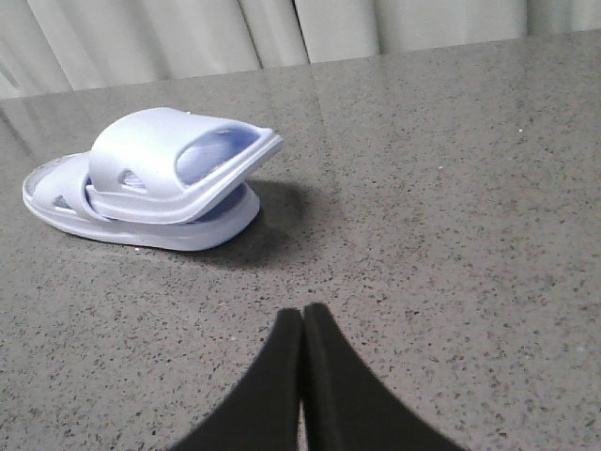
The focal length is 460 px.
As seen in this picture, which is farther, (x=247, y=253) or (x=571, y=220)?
(x=247, y=253)

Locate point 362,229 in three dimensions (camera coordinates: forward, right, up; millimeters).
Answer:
(323, 41, -10)

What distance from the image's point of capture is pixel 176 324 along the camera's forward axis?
29.5 centimetres

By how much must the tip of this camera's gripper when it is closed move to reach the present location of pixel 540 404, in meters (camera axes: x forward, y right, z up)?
(0.085, 0.102, -0.050)

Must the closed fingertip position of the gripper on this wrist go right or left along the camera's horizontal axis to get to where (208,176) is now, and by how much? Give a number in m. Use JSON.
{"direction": "left", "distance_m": 0.057}

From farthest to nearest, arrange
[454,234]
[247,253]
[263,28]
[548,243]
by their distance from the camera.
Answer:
[263,28] → [247,253] → [454,234] → [548,243]

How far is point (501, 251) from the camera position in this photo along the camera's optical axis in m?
0.277

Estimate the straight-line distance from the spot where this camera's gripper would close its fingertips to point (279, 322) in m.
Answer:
0.019

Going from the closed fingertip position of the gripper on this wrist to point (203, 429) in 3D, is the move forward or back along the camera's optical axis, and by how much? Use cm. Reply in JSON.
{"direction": "back", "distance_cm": 5.2}

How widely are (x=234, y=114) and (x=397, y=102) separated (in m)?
0.196

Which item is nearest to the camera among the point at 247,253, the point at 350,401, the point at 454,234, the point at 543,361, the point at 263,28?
the point at 350,401

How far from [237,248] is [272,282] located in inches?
2.04

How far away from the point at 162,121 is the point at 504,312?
245 millimetres

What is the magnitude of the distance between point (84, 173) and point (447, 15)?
430mm

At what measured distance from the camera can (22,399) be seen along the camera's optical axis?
0.278 metres

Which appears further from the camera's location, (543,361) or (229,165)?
(229,165)

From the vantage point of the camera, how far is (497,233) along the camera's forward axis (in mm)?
289

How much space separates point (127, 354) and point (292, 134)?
267 millimetres

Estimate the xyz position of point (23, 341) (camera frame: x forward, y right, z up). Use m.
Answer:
(0.319, -0.193, -0.086)

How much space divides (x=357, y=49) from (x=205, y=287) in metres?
0.401

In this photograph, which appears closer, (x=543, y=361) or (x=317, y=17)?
(x=543, y=361)

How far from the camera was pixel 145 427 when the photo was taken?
0.242m

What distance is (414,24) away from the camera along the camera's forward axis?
1.839ft

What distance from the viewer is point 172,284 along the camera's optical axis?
0.328 m

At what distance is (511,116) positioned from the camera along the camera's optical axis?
39.3 centimetres

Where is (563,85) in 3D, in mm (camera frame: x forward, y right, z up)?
(411, 230, 115)

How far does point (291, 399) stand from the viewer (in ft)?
0.242
